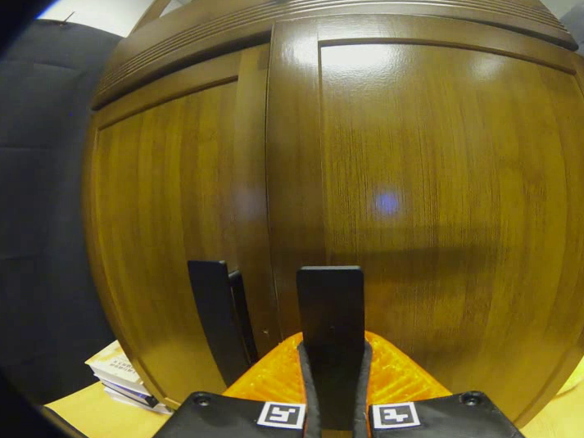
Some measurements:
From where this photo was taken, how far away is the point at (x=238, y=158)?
Around 176 millimeters.

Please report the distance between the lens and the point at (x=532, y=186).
Around 112 millimeters.

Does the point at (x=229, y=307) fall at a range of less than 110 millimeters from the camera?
No.

